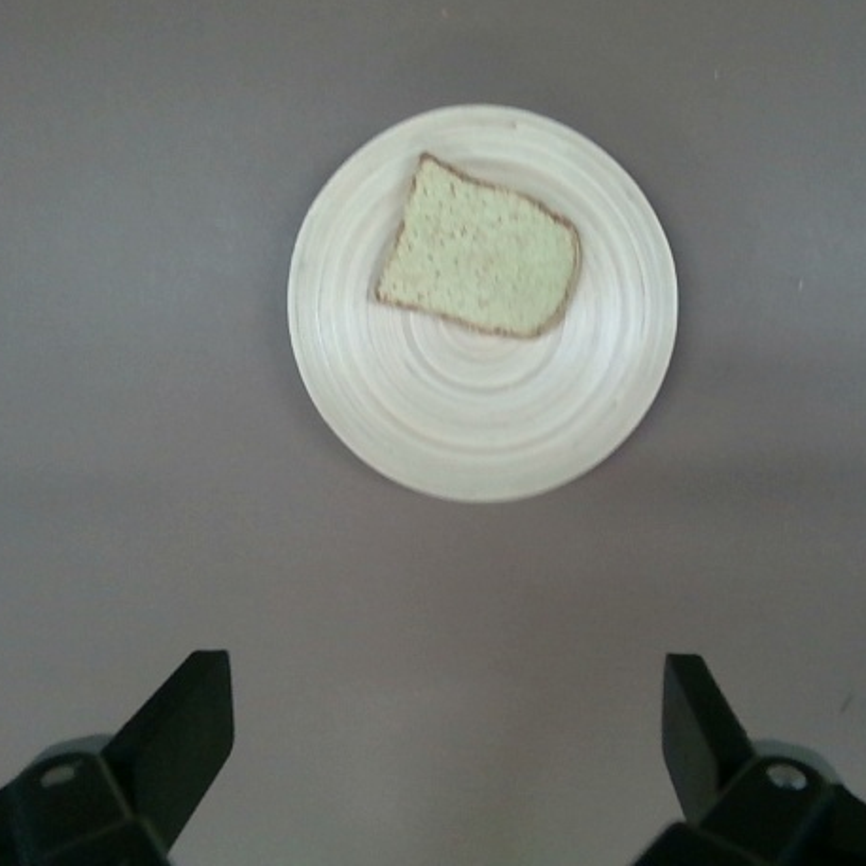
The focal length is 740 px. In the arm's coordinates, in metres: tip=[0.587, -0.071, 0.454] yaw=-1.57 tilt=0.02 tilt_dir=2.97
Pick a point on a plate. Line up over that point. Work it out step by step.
Plate: pixel (464, 413)
Spot straight below the gripper: (484, 437)
Gap right in the image ≈ -0.016 m
Gap up in the image ≈ 0.019 m
Image right, in the arm's axes = (cos(yaw), sin(yaw)) = (cos(-1.57), sin(-1.57)) = (0.001, -1.000)
Image up, in the arm's axes = (-sin(yaw), cos(yaw)) = (1.000, 0.001)
Move = gap right * image right + gap up * image up = -0.016 * (0.001, -1.000) + 0.019 * (1.000, 0.001) = (0.019, 0.016) m
New position = tip + move = (0.587, -0.071) + (0.019, 0.016) = (0.606, -0.055) m
Length of the move = sqrt(0.019^2 + 0.016^2) = 0.025 m
Lined up before the move (within 0.02 m)? 0.025 >= 0.02, so no
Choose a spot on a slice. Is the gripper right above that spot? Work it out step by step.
Slice: pixel (484, 259)
Spot straight below the gripper: (484, 437)
Gap right in the image ≈ 0.004 m
Gap up in the image ≈ 0.140 m
Image right, in the arm's axes = (cos(yaw), sin(yaw)) = (cos(-1.57), sin(-1.57)) = (0.001, -1.000)
Image up, in the arm's axes = (-sin(yaw), cos(yaw)) = (1.000, 0.001)
Move = gap right * image right + gap up * image up = 0.004 * (0.001, -1.000) + 0.140 * (1.000, 0.001) = (0.140, -0.004) m
New position = tip + move = (0.587, -0.071) + (0.140, -0.004) = (0.727, -0.075) m
Length of the move = sqrt(0.140^2 + (-0.004)^2) = 0.140 m
Lined up (within 0.02 m)? 0.140 >= 0.02, so no
